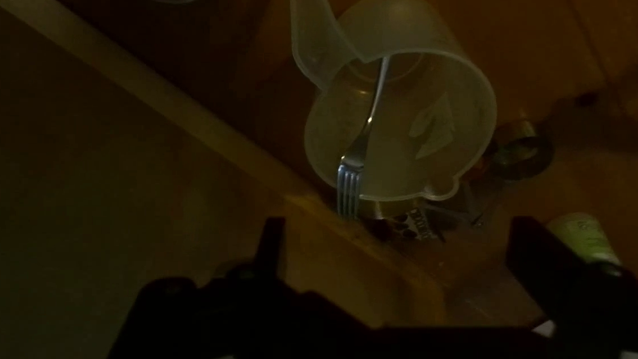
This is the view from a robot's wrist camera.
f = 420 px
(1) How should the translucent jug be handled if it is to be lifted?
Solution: Grasp it gently by its handle and keep its contents from falling out.
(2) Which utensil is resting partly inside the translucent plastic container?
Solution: A metal fork
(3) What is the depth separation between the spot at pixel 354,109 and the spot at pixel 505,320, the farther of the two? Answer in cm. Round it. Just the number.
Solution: 41
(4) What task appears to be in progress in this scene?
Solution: The gripper appears to be reaching towards kitchen items on a wooden surface, possibly to pick one up.
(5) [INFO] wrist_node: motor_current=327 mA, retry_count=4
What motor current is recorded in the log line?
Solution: 327 mA
